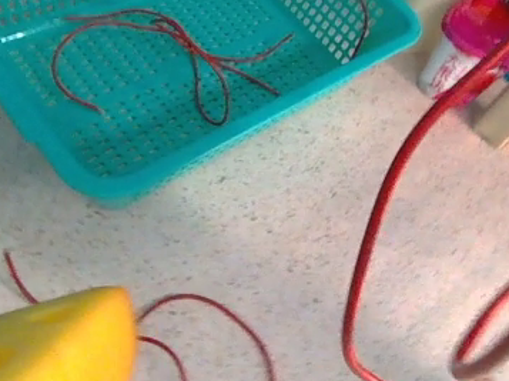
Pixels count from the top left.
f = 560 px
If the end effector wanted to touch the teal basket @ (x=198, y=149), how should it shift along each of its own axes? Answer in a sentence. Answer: Shift 9.0 cm left, 11.2 cm down and 24.7 cm forward.
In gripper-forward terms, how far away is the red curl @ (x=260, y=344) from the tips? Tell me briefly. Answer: 21.7 cm.
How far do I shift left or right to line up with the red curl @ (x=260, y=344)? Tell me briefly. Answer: Probably 5.4 cm left.
